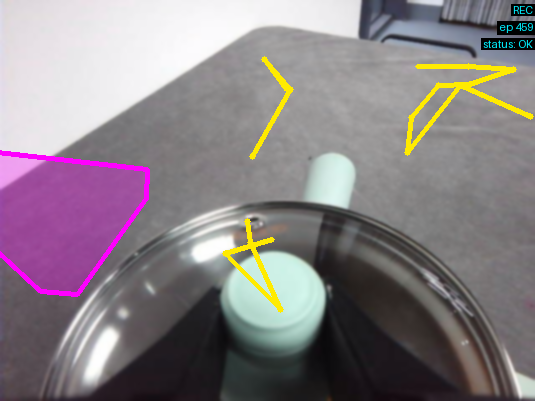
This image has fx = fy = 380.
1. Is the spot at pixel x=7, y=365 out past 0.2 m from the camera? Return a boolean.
True
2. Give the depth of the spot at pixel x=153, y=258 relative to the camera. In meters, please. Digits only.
0.173
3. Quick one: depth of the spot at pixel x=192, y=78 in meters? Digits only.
0.625
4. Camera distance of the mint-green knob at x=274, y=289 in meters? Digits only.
0.108
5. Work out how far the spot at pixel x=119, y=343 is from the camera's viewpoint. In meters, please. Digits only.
0.154
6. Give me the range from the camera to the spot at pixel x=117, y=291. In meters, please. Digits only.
0.161
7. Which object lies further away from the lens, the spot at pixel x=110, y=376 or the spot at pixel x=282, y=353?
spot at pixel x=110, y=376
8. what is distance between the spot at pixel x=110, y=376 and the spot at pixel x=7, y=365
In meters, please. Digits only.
0.208
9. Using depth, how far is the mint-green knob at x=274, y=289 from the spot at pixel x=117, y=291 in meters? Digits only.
0.086
